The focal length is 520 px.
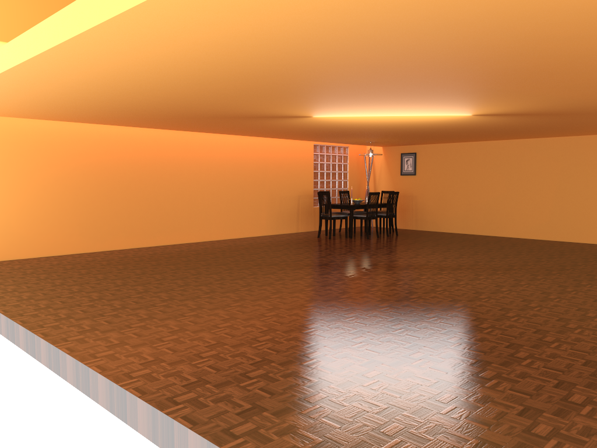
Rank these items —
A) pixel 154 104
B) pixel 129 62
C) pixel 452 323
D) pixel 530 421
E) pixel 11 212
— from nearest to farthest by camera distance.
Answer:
pixel 530 421 < pixel 129 62 < pixel 452 323 < pixel 154 104 < pixel 11 212

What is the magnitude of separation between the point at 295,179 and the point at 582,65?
6.82 metres

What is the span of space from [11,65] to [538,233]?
817 cm

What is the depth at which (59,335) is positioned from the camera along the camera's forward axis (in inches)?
130

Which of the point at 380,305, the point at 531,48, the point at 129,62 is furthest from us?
the point at 380,305

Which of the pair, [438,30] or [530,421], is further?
[438,30]

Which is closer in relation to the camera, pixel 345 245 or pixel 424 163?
pixel 345 245

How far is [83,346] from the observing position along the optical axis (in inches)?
122

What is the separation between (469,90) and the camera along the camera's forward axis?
4.15 meters

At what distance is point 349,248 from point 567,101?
11.9 feet

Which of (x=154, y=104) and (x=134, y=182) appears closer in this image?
(x=154, y=104)

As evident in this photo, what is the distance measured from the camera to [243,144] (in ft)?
29.3

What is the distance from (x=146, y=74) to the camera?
356 cm

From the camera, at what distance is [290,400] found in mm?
2325

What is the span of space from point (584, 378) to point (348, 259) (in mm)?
4050

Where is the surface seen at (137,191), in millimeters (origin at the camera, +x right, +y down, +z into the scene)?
(-2356, -483, 7585)

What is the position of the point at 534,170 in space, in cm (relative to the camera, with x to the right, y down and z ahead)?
(402, -91, 880)

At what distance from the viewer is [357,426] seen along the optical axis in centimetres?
208

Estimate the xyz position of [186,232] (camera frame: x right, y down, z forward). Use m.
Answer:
(-1.78, 0.13, 8.21)

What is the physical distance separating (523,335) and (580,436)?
4.49 feet

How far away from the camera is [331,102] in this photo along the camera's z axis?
15.8ft

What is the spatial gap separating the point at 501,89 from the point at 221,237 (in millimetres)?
5574

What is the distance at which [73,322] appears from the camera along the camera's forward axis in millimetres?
3609
